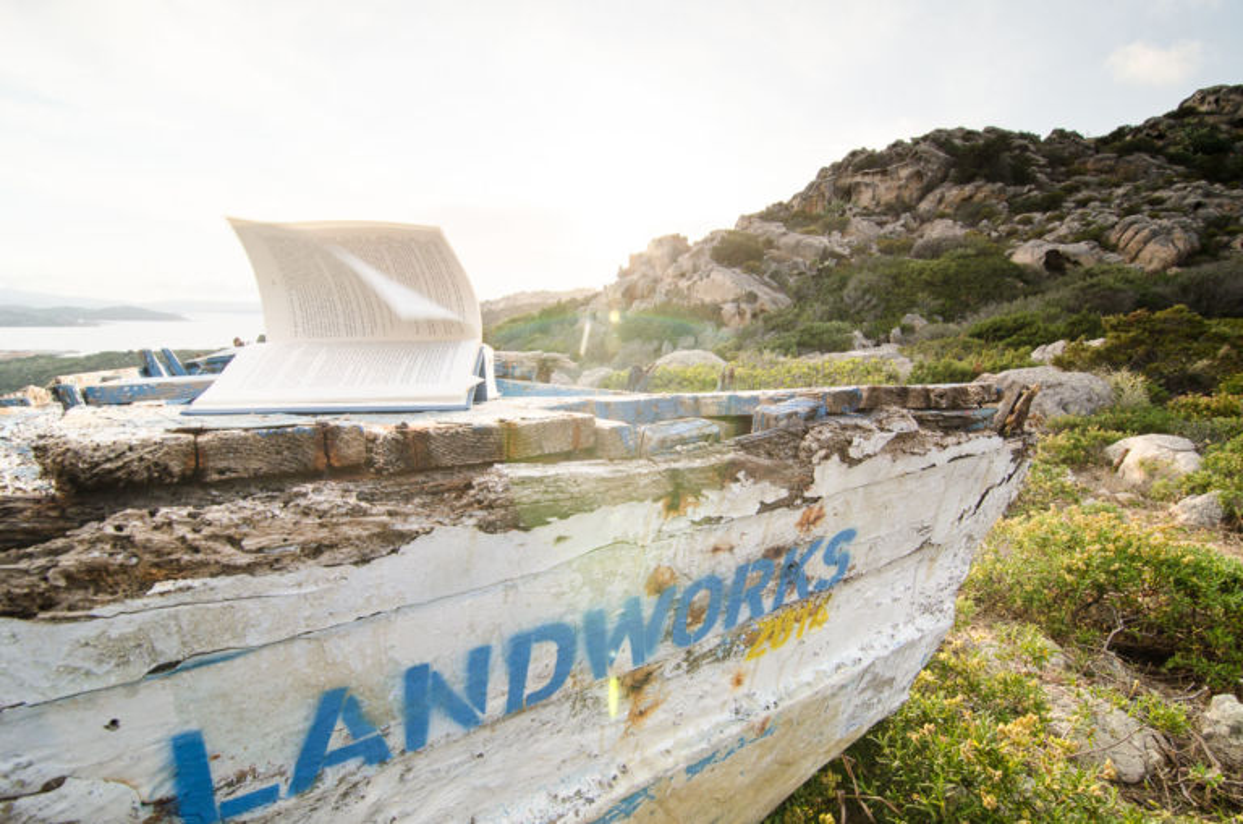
Tell me how far into the scene the open book sits, measured from the camera. -> About 474 mm.
For this image, determine the depth of the book page near [345, 376]. -> Roughly 418 mm from the viewpoint.
How far is pixel [363, 471] from me, looking through this camera? -> The depth is 301 mm.
depth from camera for pixel [792, 687] -> Depth: 518 mm.
What depth would a depth sensor at the camera report for pixel [279, 515]? -> Looks like 274 mm.
Pixel [123, 535] — depth? -> That's 246 mm.
